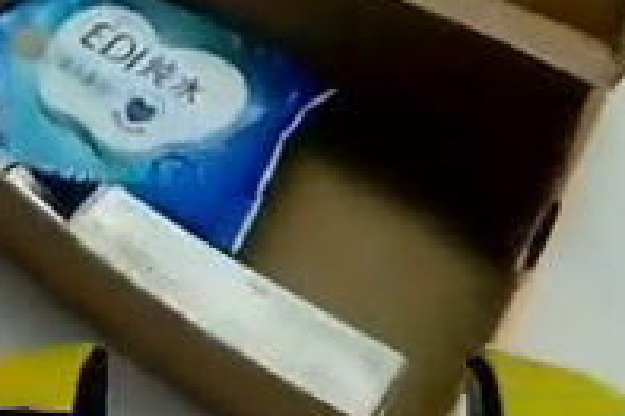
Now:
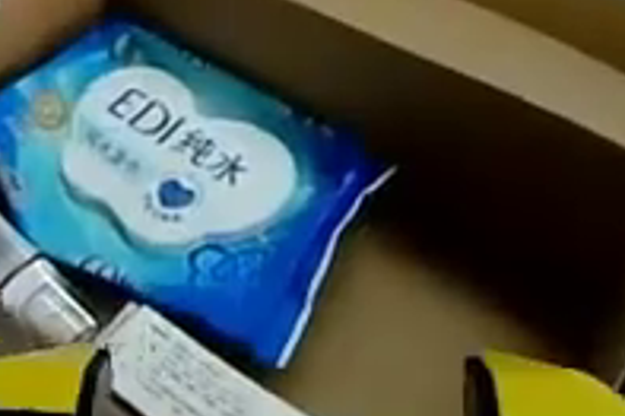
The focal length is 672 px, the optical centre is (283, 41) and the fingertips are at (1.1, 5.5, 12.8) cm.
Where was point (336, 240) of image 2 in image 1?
[281, 147]
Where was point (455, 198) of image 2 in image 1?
[387, 113]
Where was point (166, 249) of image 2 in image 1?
[132, 157]
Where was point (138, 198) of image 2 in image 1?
[107, 115]
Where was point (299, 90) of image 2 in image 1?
[251, 23]
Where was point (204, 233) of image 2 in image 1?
[165, 143]
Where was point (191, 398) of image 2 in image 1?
[155, 257]
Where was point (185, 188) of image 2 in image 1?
[149, 106]
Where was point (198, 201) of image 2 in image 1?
[160, 116]
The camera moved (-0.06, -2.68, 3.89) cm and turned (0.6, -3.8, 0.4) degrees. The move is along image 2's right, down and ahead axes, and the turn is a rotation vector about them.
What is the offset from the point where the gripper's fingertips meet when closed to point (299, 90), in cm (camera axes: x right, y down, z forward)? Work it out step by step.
In image 1: (251, 23)
Lens distortion: small
Corrected for the turn = (251, 23) rotated by (-0.6, 3.8, -0.4) degrees = (295, 30)
Disparity in y = 30 - 90 = -60 px
Pixels from centre = 30 - 41 = -11 px
Depth = (focal length × move down - pixels from centre × move ahead) / disparity = (672 × (-2.68) - (-11) × 3.89) / (-60) = (-1800.96 - (-42.79)) / (-60) = -1758.17 / (-60) = 29.3 cm
Right of the camera = (x - centre x) × depth / focal length = (299 - 283) × 29.3 / 672 = 0.7 cm
Down from the camera = (y - centre y) × depth / focal length = (90 - 41) × 29.3 / 672 = 2.1 cm
From the fingertips = (right, down, depth) - fingertips = (0.7, 2.1, 29.3) - (1.1, 5.5, 12.8) = (-0.4, -3.4, 16.5) cm
Between the fingers? no
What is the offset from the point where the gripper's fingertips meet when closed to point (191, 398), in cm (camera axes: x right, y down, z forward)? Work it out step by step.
In image 1: (155, 257)
Lens distortion: too large to triangulate
Depth ≈ 16.6 cm
Right of the camera ≈ -2.5 cm
Down from the camera ≈ 9.9 cm
From the fingertips = (right, down, depth) - fingertips = (-2.5, 9.9, 16.6) - (1.1, 5.5, 12.8) = (-3.6, 4.4, 3.8) cm
Between the fingers? no
